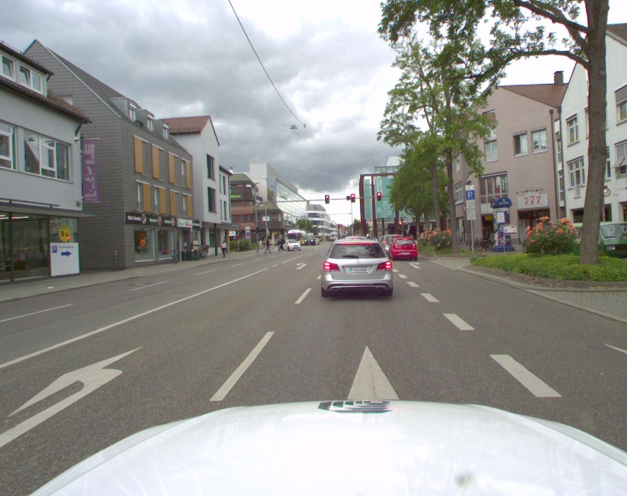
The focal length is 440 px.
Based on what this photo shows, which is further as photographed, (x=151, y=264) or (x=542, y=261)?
(x=151, y=264)

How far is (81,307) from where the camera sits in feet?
36.3

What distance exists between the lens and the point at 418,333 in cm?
682

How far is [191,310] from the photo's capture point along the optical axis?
975cm

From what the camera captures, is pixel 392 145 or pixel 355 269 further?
pixel 392 145

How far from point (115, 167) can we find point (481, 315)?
81.5 feet

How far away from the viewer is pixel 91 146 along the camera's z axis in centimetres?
2287

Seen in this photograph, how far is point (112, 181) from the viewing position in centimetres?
2702

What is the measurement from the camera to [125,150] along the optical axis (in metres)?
27.4

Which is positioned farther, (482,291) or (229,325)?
(482,291)

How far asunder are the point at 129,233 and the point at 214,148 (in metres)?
19.3

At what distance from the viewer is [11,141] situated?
19116 millimetres

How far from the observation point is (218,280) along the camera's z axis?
17.0 metres

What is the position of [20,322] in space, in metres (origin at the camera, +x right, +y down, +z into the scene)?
(-5.79, 1.44, 9.24)

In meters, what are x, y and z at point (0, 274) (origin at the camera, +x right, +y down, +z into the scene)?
(-13.84, 1.16, 20.75)

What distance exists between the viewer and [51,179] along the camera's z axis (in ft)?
70.1

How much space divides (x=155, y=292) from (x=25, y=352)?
7214 mm

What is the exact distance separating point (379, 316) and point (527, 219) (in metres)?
40.5

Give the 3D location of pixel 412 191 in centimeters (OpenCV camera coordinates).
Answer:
(933, -518, 3986)

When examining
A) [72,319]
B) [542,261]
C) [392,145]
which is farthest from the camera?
[392,145]

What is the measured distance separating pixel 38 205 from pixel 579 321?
21.3 meters

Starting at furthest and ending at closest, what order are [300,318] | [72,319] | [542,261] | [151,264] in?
[151,264]
[542,261]
[72,319]
[300,318]

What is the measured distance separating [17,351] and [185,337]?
2.17 meters
